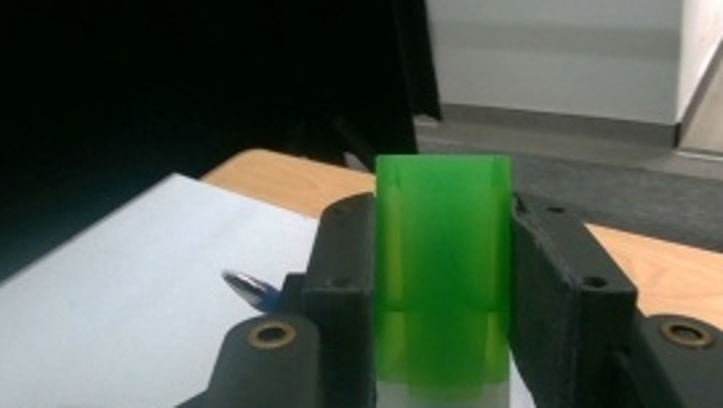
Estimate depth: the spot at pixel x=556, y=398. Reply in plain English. Its depth is about 7.7 cm.
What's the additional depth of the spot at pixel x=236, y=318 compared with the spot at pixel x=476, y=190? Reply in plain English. It's 31.9 cm farther away.
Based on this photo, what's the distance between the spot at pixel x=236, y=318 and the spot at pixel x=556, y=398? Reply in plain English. My estimate is 35.7 cm.
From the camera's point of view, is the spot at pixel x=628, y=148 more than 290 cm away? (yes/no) No.
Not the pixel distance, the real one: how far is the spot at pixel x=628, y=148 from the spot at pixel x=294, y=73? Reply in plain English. My estimate is 97.7 cm.
